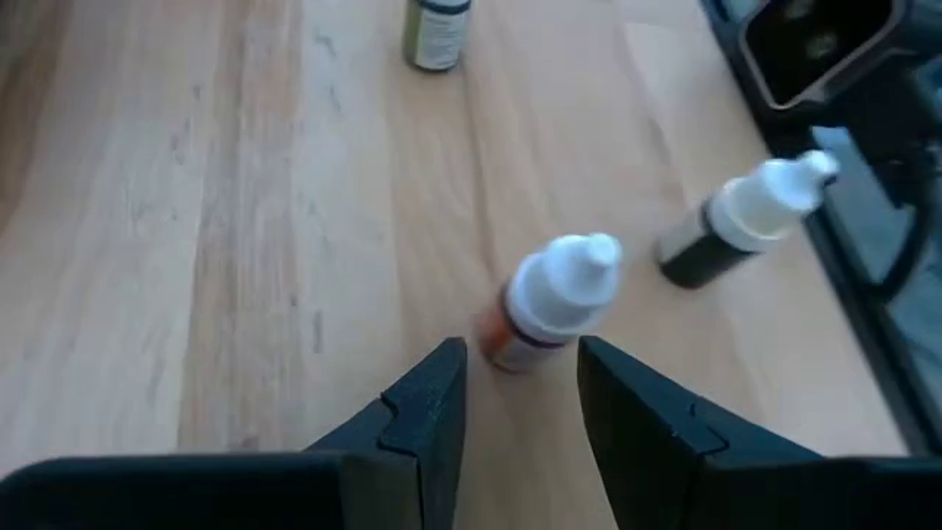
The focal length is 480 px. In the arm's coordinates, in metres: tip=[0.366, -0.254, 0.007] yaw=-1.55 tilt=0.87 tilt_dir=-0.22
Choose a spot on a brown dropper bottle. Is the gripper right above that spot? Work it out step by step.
Brown dropper bottle: pixel (548, 304)
Where the gripper would land: (518, 353)
Error right in the picture ≈ -0.003 m
Error up in the picture ≈ 0.001 m
Picture right, in the arm's axes = (cos(yaw), sin(yaw)) = (cos(-1.55), sin(-1.55)) = (0.021, -1.000)
Picture up, in the arm's axes = (-sin(yaw), cos(yaw)) = (1.000, 0.021)
Move = error right · picture right + error up · picture up = -0.003 · (0.021, -1.000) + 0.001 · (1.000, 0.021) = (0.001, 0.003) m
New position = tip + move = (0.366, -0.254) + (0.001, 0.003) = (0.367, -0.251) m
Length of the move = √(0.001² + 0.003²) = 0.003 m
Lined up (within 0.02 m)? 0.003 < 0.02, so yes
